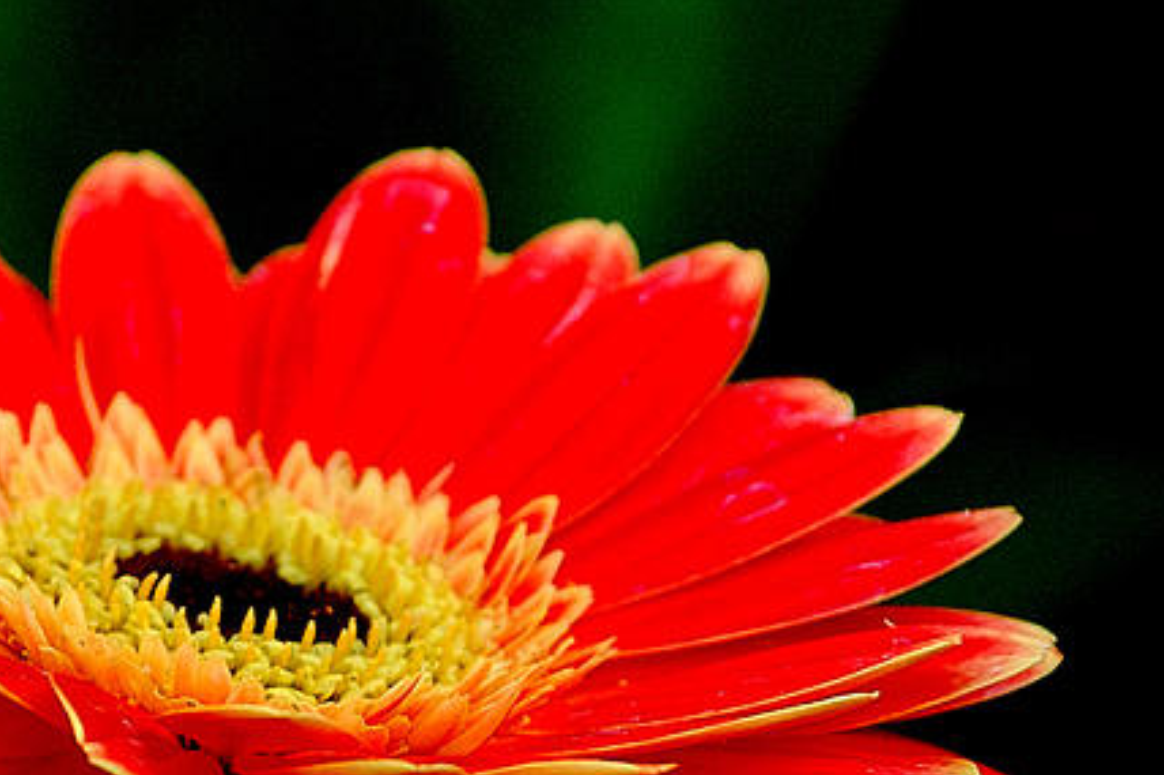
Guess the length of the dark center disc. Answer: 1.6cm
